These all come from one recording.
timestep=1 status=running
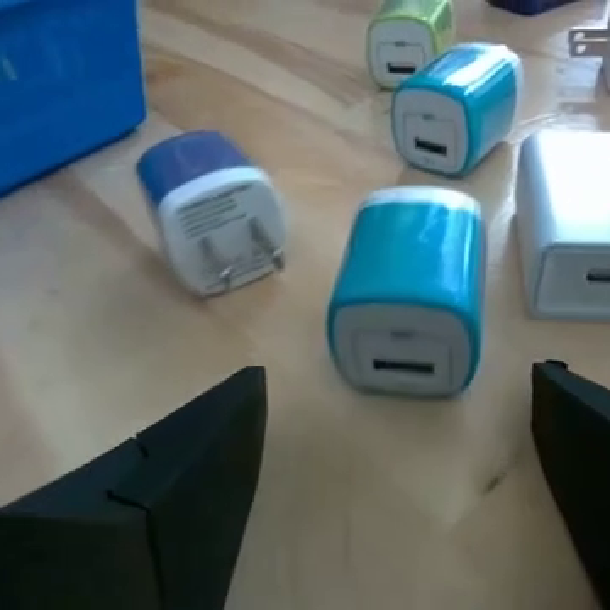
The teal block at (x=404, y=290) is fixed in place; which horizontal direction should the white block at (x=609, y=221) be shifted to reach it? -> left
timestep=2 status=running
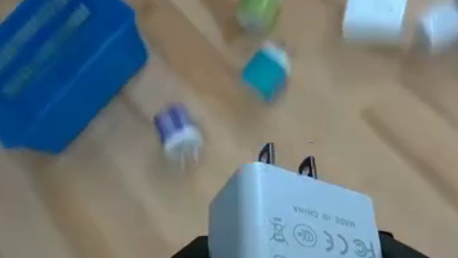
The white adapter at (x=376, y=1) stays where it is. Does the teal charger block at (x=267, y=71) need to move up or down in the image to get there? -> up
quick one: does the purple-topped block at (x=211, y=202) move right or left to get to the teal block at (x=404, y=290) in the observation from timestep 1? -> right
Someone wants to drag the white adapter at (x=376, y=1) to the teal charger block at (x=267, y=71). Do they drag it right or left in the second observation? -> left
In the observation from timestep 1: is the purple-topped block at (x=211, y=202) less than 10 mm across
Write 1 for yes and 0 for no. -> 0
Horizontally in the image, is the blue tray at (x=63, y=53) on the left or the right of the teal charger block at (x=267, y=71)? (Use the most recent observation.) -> left
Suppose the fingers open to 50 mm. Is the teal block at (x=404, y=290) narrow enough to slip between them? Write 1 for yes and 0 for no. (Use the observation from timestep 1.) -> 1
